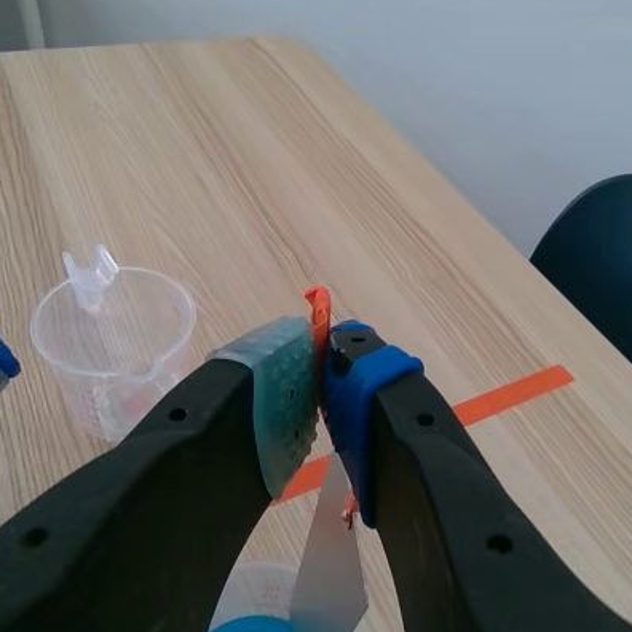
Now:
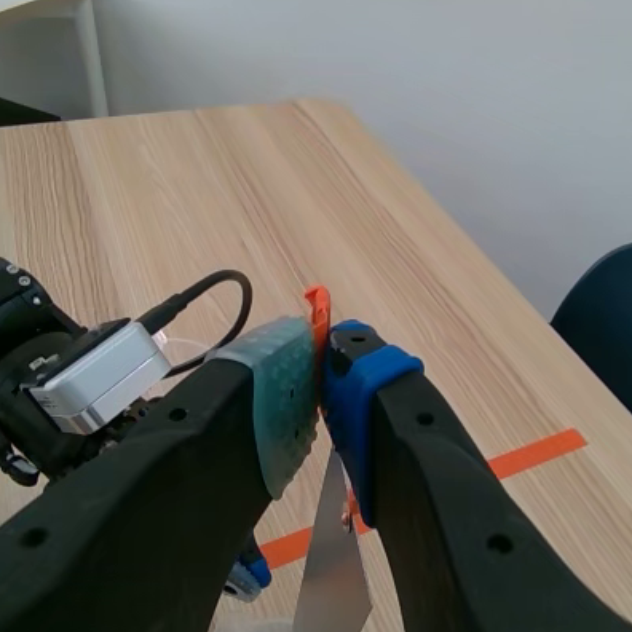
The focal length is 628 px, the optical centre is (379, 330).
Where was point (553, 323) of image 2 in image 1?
[533, 260]
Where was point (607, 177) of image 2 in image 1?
[577, 123]
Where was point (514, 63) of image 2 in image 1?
[483, 0]
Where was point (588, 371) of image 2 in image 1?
[570, 308]
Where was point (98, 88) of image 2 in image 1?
[34, 32]
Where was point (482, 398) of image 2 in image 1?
[463, 335]
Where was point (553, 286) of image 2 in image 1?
[521, 239]
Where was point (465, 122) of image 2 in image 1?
[431, 65]
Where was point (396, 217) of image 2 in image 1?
[364, 155]
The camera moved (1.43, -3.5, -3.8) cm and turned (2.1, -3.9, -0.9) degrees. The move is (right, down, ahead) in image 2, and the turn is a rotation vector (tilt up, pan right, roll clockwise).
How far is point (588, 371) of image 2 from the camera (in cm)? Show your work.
Same point in image 1: (570, 308)
Lens distortion: small
Corrected for the turn = (570, 308) rotated by (-2.1, 3.9, 0.9) degrees = (618, 334)
Parallax in y = 334 − 371 = -37 px
Pixels from centre = 334 − 330 = 4 px
Depth = (focal length × move down − pixels from centre × move ahead) / parallax = (628 × (-3.5) − 4 × (-3.8)) / (-37) = (-2198 − (-15.2)) / (-37) = -2182.8 / (-37) = 59.0 cm
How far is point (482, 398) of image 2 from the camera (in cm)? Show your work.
Same point in image 1: (463, 335)
Lens distortion: small
Corrected for the turn = (463, 335) rotated by (-2.1, 3.9, 0.9) degrees = (507, 360)
Parallax in y = 360 − 398 = -38 px
Pixels from centre = 360 − 330 = 30 px
Depth = (focal length × move down − pixels from centre × move ahead) / parallax = (628 × (-3.5) − 30 × (-3.8)) / (-38) = (-2198 − (-114)) / (-38) = -2084 / (-38) = 54.8 cm
